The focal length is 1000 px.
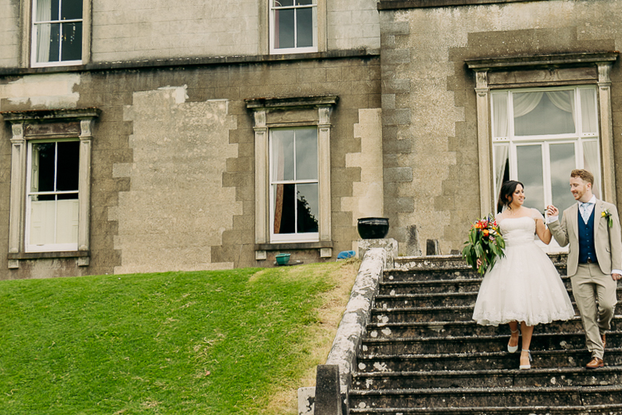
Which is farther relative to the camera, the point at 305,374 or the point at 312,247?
the point at 312,247

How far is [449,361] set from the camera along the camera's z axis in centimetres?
1121

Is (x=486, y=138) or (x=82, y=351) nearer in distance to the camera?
(x=82, y=351)

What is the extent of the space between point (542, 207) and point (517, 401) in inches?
319

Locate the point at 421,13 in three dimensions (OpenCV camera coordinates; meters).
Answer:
(2.05, -3.59, 18.29)

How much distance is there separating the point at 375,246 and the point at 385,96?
4.86 m

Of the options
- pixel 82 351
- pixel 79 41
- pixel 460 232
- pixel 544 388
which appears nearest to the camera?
pixel 544 388

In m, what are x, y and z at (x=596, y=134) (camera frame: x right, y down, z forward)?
(5.17, -1.31, 17.62)

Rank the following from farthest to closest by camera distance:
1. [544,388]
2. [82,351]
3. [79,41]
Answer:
[79,41] > [82,351] > [544,388]

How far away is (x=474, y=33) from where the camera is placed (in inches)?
712

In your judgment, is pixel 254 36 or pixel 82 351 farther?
pixel 254 36

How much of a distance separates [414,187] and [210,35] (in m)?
5.37

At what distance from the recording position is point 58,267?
2013 centimetres

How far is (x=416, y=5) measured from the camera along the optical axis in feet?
60.0

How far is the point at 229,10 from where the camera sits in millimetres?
20074

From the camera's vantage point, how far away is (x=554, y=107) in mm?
17949

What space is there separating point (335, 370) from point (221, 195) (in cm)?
962

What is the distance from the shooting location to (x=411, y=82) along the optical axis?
59.8 ft

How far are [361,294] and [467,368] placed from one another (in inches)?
81.8

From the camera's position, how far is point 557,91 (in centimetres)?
1793

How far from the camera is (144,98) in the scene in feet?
66.1

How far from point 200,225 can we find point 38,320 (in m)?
6.10

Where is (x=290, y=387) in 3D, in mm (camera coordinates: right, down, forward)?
(-203, 1949, 11065)
